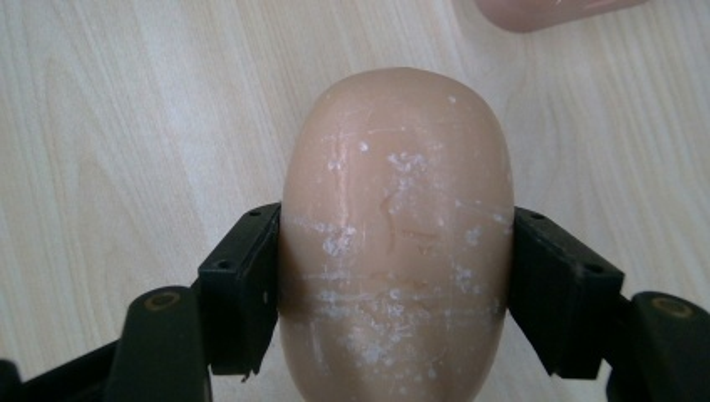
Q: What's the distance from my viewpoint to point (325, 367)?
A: Roughly 74 mm from the viewpoint.
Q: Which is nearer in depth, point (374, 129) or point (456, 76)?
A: Point (374, 129), by the look of it.
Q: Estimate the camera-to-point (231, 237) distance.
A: 77 mm.
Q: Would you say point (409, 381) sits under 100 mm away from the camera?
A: Yes.
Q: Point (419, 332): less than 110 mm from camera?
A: Yes.
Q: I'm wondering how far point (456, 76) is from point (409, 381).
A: Roughly 125 mm.
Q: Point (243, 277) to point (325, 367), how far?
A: I'd say 26 mm.
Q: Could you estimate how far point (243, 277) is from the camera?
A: Roughly 65 mm.
